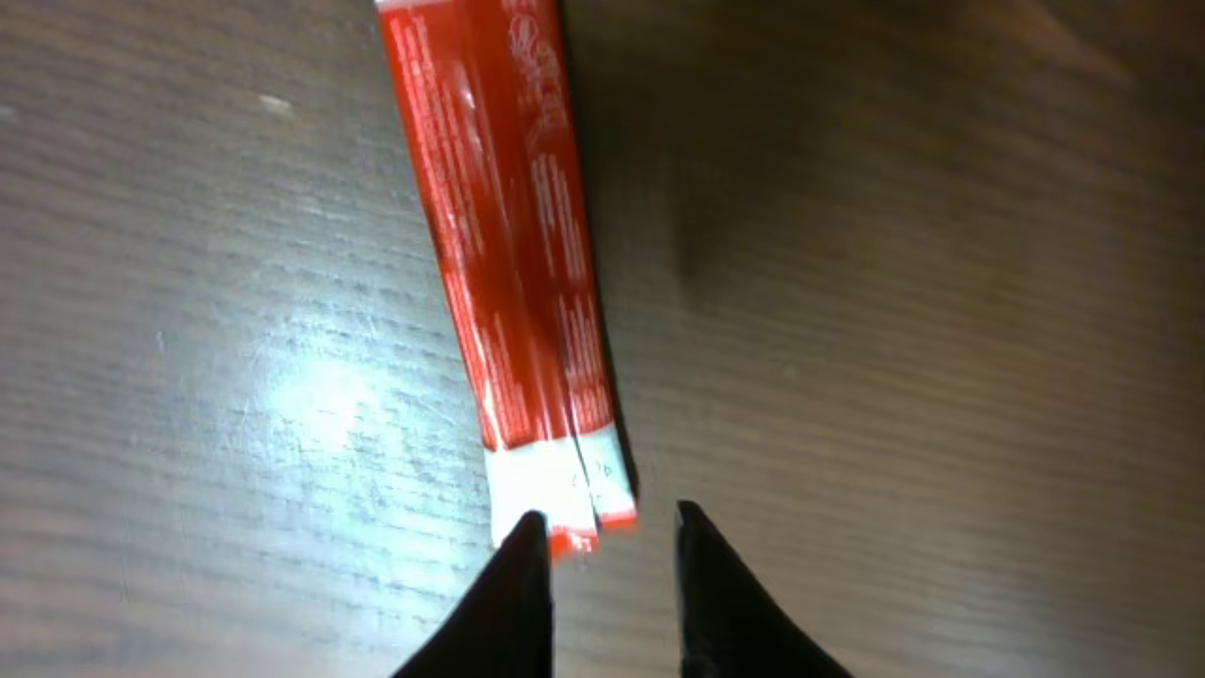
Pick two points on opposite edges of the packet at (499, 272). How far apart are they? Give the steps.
True size ~ 2.9 cm
Endpoints: (444, 283), (590, 256)
Size in pixels = sqrt((590 - 444)**2 + (283 - 256)**2) = 148 px
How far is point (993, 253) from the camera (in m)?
0.138
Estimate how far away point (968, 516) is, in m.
0.163
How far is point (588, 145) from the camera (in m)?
0.119
